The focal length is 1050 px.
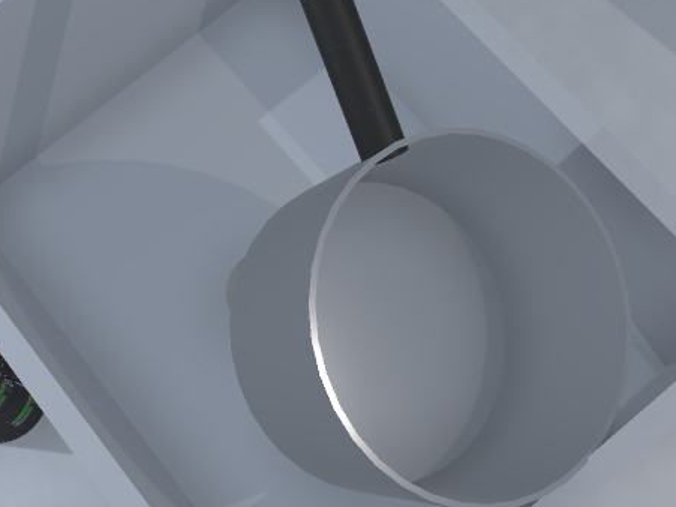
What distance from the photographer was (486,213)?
559 mm

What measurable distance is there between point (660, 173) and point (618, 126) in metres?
0.041

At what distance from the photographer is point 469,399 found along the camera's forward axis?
0.568 metres

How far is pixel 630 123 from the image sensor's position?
0.708 metres

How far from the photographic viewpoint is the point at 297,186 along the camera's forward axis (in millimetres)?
699

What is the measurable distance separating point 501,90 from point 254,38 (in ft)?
0.755

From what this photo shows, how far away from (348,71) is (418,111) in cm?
25.1

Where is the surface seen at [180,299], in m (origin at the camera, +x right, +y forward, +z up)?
(-0.103, 0.680, -0.030)

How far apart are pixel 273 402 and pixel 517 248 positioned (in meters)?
0.163

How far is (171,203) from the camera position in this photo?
698 millimetres

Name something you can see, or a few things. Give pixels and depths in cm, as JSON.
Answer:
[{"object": "pot", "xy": [424, 290], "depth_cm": 56.5}]

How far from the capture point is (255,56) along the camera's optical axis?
726 millimetres

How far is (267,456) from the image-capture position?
0.652 metres

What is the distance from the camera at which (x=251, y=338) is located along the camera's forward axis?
489 mm

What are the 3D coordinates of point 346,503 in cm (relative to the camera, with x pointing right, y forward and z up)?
(0.5, 64.3, -15.3)
